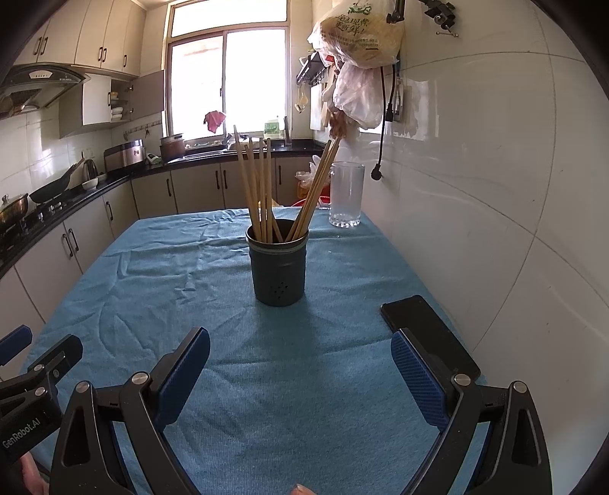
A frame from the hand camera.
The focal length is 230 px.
Between point column 416, row 240 and point column 119, row 262, which is at greater depth?
Point column 416, row 240.
So how far away from us is point column 432, row 407 in this picture?
Around 61 millimetres.
depth from camera for point column 298, row 80
Around 1456 millimetres.
depth of point column 305, row 93
Around 1522 millimetres.
Tell me how far into the scene point column 336, row 109 sits, measured from the camera.
Around 871 millimetres.
distance from camera to point column 318, row 150?
Around 1422 millimetres.
